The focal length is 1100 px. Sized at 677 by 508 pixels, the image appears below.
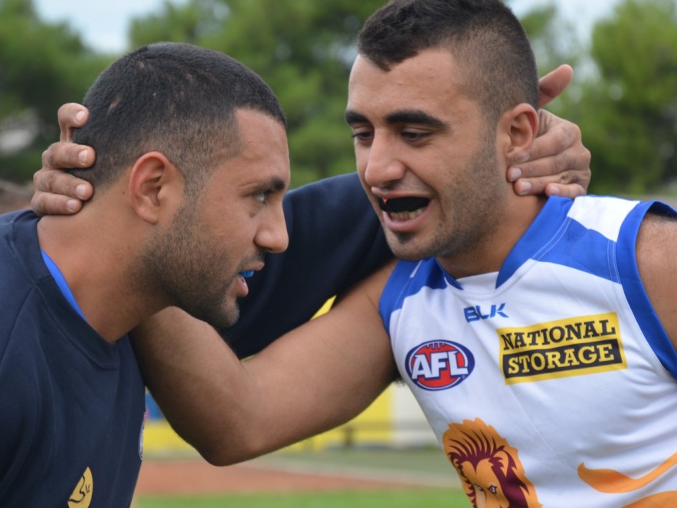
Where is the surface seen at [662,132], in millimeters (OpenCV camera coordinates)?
(11407, -4293, 38429)

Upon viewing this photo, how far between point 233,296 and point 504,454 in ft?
3.07

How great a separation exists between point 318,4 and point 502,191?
110 feet

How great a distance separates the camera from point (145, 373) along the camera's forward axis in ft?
10.9

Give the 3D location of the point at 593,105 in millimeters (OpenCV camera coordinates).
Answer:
(8977, -5239, 38473)

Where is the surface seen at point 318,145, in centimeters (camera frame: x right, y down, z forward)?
(-61, -325, 3276)

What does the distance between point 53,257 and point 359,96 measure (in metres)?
1.02

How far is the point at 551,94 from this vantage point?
12.0ft

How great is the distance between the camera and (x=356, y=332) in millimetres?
3623

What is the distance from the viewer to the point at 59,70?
101 feet

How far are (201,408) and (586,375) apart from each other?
3.79 ft

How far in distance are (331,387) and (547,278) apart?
810 millimetres

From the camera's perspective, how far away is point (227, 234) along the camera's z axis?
3014mm

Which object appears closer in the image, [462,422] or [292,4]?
[462,422]

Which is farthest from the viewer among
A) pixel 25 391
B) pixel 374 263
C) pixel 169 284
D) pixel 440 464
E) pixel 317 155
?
pixel 317 155

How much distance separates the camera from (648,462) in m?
3.07

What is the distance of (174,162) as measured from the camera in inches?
116

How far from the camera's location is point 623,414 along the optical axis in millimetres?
3078

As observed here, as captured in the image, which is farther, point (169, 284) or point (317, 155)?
point (317, 155)

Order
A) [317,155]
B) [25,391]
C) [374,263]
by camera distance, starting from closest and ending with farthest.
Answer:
[25,391] → [374,263] → [317,155]

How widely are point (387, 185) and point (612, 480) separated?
3.51ft

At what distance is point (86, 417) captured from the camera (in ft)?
9.24
